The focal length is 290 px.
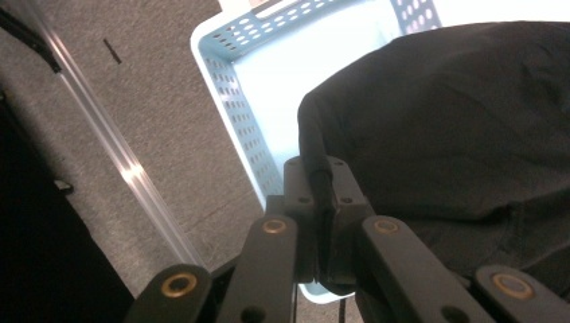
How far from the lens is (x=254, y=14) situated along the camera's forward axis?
10.55 inches

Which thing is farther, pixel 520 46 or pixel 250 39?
pixel 250 39

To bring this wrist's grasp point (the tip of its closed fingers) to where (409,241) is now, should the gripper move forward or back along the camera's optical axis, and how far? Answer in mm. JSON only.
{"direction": "back", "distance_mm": 47}

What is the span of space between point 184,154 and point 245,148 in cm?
86.1

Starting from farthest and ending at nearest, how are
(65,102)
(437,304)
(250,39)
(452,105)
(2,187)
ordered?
1. (65,102)
2. (2,187)
3. (250,39)
4. (452,105)
5. (437,304)

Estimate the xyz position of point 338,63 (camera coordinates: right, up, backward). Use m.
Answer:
(0.060, 0.112, -0.333)

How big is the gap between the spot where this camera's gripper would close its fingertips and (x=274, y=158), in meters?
0.25

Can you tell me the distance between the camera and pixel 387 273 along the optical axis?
5.9cm

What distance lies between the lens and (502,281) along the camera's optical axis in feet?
0.18

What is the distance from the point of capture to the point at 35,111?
3.546 ft

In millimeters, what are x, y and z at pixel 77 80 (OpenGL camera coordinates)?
(-746, 293, -1038)

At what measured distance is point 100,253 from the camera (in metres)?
1.09

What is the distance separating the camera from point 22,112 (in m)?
1.09

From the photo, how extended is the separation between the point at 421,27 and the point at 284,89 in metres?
0.15

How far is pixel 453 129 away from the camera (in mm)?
153

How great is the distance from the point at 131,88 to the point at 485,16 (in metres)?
1.07

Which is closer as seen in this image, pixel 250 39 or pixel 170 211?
pixel 250 39

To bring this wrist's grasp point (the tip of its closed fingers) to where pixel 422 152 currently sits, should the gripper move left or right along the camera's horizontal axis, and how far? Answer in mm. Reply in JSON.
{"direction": "right", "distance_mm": 64}

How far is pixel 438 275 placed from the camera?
2.21 inches

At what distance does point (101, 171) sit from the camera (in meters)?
1.11

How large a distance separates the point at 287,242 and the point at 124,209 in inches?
49.45

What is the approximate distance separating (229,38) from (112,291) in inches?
45.12

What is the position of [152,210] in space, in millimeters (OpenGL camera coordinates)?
(-516, -190, -1131)

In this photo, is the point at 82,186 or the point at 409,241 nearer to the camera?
the point at 409,241

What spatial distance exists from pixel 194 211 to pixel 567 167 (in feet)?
3.67

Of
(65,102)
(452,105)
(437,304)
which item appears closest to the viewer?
(437,304)

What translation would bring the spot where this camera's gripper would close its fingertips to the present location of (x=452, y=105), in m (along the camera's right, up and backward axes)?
(0.079, 0.037, -0.040)
